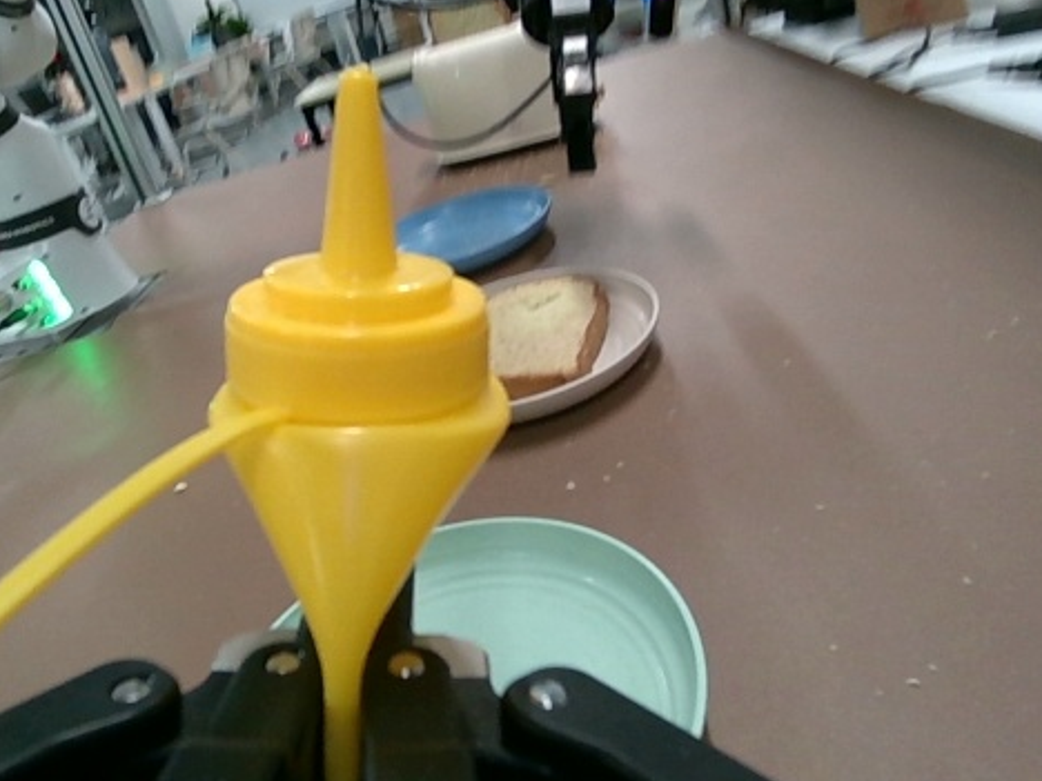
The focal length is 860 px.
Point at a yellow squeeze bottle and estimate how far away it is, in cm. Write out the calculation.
Position in the image: (357, 339)
Endpoints: (240, 477), (507, 399)
Span in pixels = sqrt((507 - 240)**2 + (477 - 399)**2) = 278 px
Real span ~ 3.7 cm
Distance = focal length * real span / span in pixels = 860 * 3.7 / 278 = 11.4 cm
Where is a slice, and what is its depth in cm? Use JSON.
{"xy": [548, 323], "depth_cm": 60.4}
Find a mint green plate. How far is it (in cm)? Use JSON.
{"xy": [539, 590], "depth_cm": 38.3}
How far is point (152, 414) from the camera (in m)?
0.728
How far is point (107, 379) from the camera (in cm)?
84.0
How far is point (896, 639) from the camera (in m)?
0.317
